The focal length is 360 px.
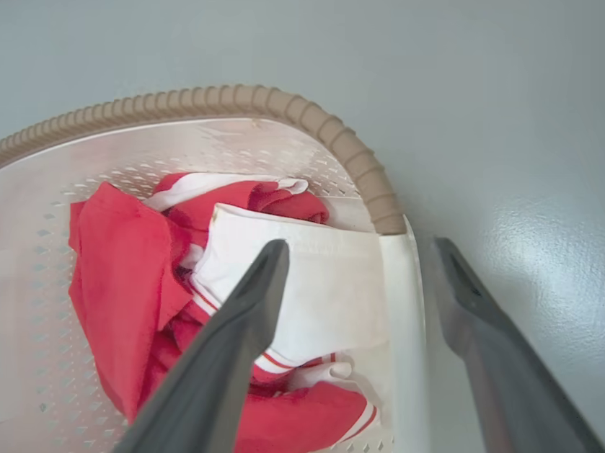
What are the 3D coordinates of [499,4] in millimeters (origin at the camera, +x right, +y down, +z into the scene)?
(129, -146, 212)

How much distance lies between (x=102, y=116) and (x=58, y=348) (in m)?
0.176

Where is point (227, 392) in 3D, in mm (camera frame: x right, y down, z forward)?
(-14, 32, 70)

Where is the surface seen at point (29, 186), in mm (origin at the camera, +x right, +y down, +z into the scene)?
(-165, -25, 231)

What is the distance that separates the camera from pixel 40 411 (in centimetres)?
24.3

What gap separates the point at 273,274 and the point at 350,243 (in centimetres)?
10.5

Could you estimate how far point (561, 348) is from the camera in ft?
0.624

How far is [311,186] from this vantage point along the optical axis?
0.688 feet

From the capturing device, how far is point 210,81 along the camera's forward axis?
334 millimetres

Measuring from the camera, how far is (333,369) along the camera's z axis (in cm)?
21.6

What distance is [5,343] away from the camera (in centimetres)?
23.9

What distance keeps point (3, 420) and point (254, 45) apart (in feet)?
1.054

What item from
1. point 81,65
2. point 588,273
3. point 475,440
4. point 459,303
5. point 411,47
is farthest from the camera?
point 81,65

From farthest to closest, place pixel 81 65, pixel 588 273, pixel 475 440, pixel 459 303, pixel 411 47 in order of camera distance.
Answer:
pixel 81 65 > pixel 411 47 > pixel 475 440 > pixel 588 273 > pixel 459 303

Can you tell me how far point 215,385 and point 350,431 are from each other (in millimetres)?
178

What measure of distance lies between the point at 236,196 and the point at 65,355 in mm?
177

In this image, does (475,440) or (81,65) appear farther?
(81,65)

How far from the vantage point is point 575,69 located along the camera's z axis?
0.190m

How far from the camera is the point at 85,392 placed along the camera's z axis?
0.853 feet

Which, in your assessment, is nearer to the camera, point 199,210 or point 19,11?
point 199,210

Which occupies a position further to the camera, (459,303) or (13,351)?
(13,351)

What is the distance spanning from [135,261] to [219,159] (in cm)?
7.6

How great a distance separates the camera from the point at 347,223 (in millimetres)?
215
